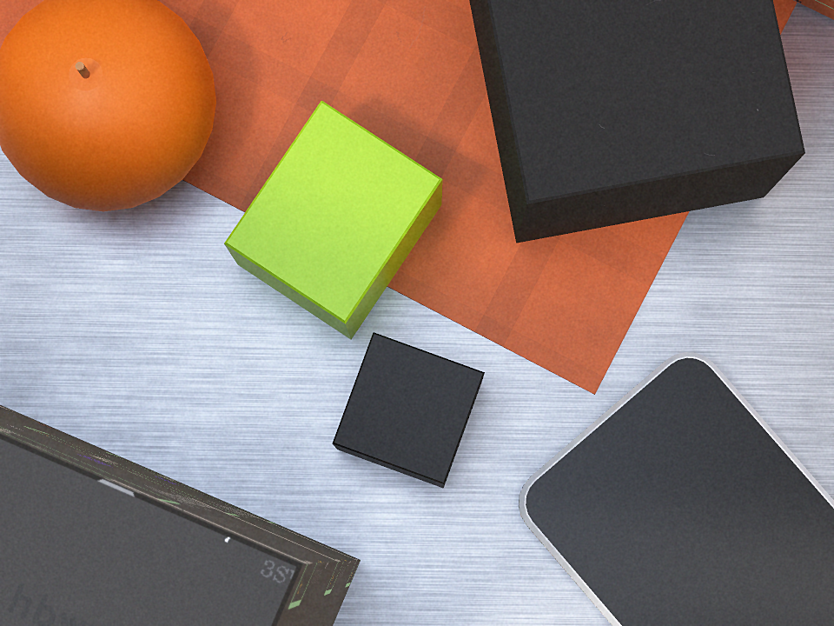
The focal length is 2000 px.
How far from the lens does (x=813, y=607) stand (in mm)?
614

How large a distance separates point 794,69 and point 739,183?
0.07 m

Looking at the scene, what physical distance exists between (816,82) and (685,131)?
9.6 centimetres

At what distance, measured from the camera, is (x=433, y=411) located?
0.59 metres

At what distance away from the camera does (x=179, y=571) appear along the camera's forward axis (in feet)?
1.11

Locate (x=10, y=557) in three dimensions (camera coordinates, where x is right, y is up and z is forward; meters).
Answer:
(-0.069, -0.041, 0.338)

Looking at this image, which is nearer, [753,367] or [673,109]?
[673,109]

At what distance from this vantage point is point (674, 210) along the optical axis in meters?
0.63

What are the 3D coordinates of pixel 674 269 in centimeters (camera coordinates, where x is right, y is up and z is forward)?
(8.2, 1.4, 63.5)

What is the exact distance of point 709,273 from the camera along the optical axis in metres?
0.64

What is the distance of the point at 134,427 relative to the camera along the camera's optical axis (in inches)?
24.82

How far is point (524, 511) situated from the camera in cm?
61.9

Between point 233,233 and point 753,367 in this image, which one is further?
point 753,367

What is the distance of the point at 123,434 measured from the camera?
63.0 centimetres

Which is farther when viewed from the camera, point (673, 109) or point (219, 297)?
point (219, 297)

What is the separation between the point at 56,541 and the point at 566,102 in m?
0.27

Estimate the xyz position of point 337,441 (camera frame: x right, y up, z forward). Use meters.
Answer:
(-0.024, -0.038, 0.594)

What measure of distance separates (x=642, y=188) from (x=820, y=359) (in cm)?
9.9

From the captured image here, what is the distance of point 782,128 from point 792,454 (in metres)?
0.11

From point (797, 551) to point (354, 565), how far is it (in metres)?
0.14

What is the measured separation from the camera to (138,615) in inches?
13.28
